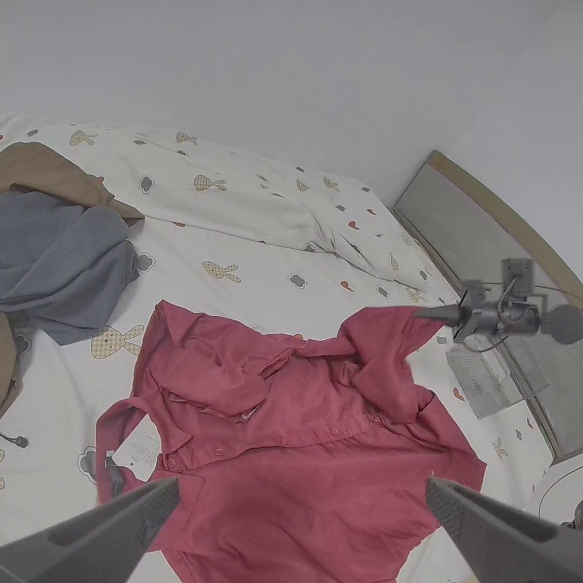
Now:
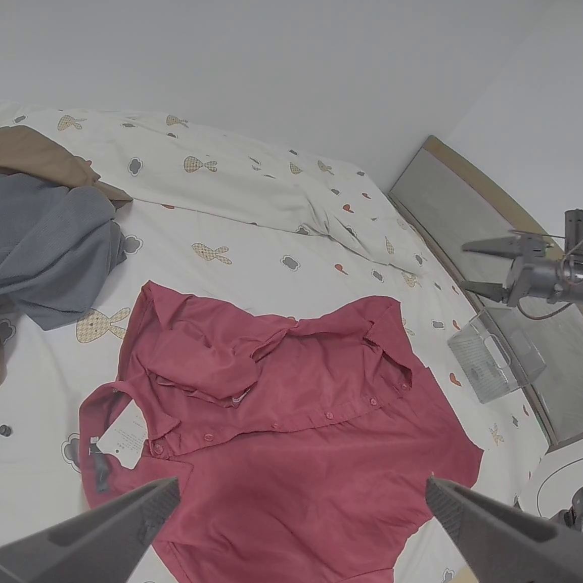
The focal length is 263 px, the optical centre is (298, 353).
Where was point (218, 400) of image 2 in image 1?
[228, 416]
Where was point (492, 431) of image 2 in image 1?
[495, 445]
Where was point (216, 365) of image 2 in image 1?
[226, 384]
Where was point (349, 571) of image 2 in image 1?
[353, 581]
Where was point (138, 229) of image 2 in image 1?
[150, 247]
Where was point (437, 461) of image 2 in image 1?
[440, 475]
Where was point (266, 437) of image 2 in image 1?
[274, 452]
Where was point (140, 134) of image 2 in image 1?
[151, 151]
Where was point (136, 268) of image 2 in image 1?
[149, 285]
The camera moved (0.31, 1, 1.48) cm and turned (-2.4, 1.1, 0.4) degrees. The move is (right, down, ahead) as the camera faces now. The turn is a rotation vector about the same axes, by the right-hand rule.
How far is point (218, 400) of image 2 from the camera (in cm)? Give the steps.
In image 1: (228, 416)
Lens distortion: small
Without the rotation = (228, 416) rotated by (2.4, -1.1, -0.4) degrees = (224, 405)
Shift in x = 224 - 218 = 6 px, too small to triangulate
Depth ≈ 32.1 cm
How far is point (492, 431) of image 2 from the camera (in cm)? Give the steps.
In image 1: (495, 445)
Lens distortion: too large to triangulate
Depth ≈ 57.2 cm
